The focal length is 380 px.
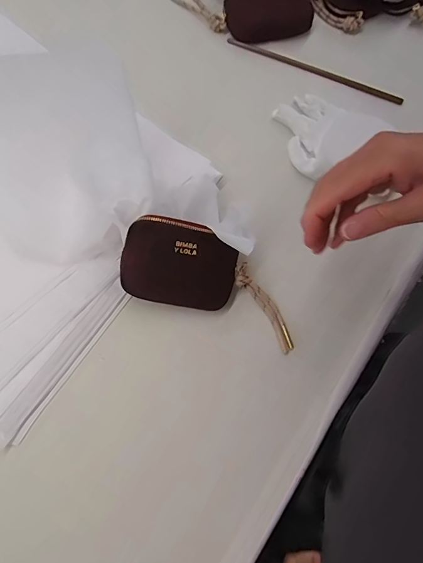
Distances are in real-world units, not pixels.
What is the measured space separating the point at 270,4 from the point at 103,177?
397 mm

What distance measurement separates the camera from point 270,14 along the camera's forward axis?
52.9 cm

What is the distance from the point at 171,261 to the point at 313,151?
0.794 ft

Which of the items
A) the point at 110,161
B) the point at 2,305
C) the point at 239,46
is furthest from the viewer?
the point at 239,46

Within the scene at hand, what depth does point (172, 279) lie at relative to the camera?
362mm

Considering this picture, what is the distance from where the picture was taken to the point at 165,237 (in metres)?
0.344

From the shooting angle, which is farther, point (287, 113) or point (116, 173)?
point (287, 113)

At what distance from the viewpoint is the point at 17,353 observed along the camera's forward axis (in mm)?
366

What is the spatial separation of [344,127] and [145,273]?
1.007ft

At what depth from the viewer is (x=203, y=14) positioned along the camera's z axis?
540mm

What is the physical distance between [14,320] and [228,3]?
506 millimetres

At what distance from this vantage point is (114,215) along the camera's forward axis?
34.2 centimetres

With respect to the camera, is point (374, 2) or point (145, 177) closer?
point (145, 177)

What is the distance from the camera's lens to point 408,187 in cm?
26.6

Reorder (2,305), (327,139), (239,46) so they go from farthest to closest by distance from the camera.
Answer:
(239,46)
(327,139)
(2,305)

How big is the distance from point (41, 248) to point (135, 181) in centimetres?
12.9

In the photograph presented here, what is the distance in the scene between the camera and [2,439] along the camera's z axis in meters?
0.342

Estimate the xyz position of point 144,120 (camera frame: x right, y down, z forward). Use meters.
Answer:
(-0.081, -0.195, 0.453)

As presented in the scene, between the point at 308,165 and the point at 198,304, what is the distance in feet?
0.722

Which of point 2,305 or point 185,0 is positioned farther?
point 185,0

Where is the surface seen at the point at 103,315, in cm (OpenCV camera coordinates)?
(-10.9, 3.4, 37.8)

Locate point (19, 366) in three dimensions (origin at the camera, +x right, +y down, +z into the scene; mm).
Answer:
(-185, 82, 362)

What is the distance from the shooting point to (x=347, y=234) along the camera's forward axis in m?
0.278
